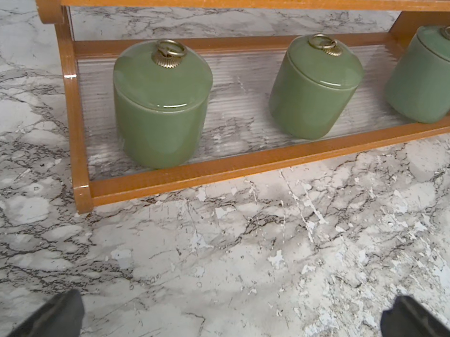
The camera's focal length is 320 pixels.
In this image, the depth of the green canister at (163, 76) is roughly 0.227 m.
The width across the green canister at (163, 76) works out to 0.068 m.
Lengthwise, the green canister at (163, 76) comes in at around 0.096 m.
